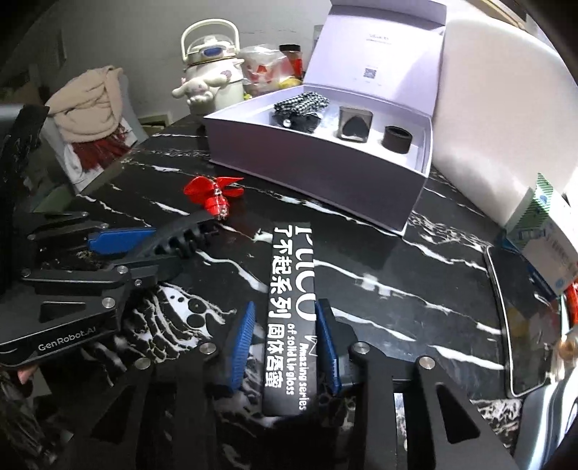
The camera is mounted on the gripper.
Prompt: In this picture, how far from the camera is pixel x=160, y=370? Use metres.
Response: 0.064 metres

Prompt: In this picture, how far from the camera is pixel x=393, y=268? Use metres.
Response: 0.147 metres

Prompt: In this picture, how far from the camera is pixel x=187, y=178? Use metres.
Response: 0.223 metres

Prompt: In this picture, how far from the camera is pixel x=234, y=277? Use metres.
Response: 0.144 metres

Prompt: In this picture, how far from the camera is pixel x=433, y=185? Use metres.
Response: 0.218 metres

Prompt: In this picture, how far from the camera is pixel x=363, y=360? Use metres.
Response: 0.070 metres

